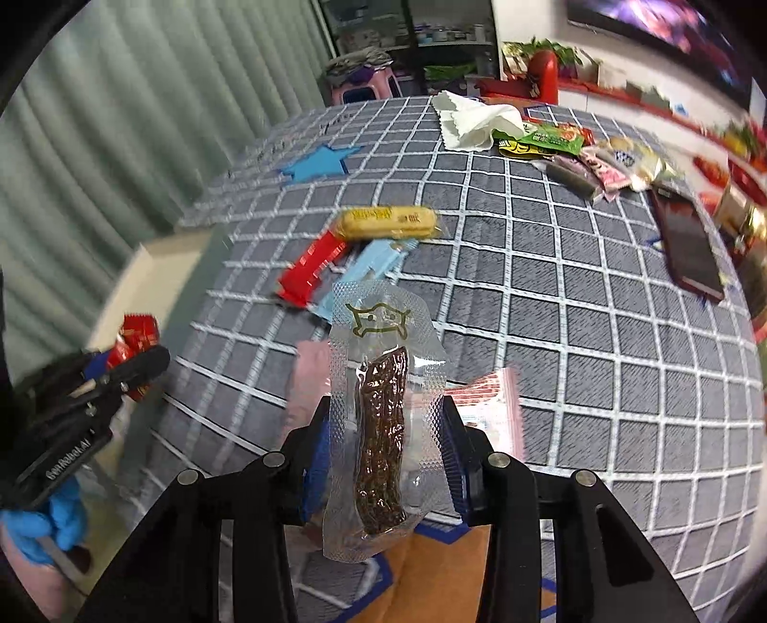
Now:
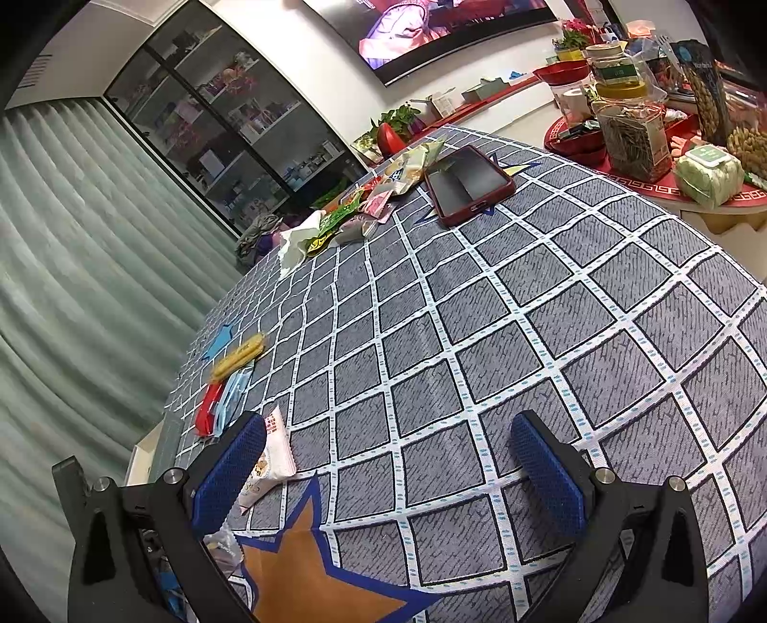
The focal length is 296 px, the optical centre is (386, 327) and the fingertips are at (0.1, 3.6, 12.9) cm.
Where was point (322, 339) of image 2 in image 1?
[546, 295]
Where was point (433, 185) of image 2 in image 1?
[663, 214]
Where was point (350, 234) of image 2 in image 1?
[568, 177]
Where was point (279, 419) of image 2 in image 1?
[502, 382]
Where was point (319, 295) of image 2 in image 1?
[534, 226]
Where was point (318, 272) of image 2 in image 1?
[517, 185]
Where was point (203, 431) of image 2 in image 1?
[298, 298]
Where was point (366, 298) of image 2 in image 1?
[598, 284]
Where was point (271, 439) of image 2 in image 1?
[492, 406]
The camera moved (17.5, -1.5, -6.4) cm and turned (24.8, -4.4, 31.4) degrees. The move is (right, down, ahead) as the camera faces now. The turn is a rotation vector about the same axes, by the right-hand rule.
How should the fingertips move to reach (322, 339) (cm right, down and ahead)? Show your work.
Match in image 1: (546, 295)
Lens distortion: large, but it mostly cancels out here
With the camera's turn undone = (546, 295) rotated by (-24.8, 4.4, -31.4) degrees = (566, 331)
Disparity in x = 566 − 322 = 244 px
Pixels from centre = 566 − 386 = 180 px
Depth = (focal length × move right − pixels from centre × move ahead) ÷ disparity = (296 × 17.5 − 180 × (-6.4)) ÷ 244 = (5180 − (-1152)) ÷ 244 = 6332 ÷ 244 = 26.0 cm
Right of the camera = (x − centre x) × depth ÷ focal length = (322 − 386) × 26.0 ÷ 296 = -5.6 cm
Down from the camera = (y − centre y) × depth ÷ focal length = (339 − 327) × 26.0 ÷ 296 = 1.1 cm
Offset = (right, down, depth) − fingertips = (-5.6, 1.1, 26.0) − (0.1, 3.6, 12.9) = (-5.7, -2.5, 13.1) cm
Between the fingers? no
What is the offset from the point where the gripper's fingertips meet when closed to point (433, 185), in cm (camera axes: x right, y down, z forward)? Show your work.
Match in image 1: (663, 214)
Lens distortion: too large to triangulate
Estimated depth ≈ 29.6 cm
Right of the camera ≈ 5.2 cm
Down from the camera ≈ -15.6 cm
Offset = (right, down, depth) − fingertips = (5.2, -15.6, 29.6) − (0.1, 3.6, 12.9) = (5.1, -19.2, 16.7) cm
Between the fingers? no
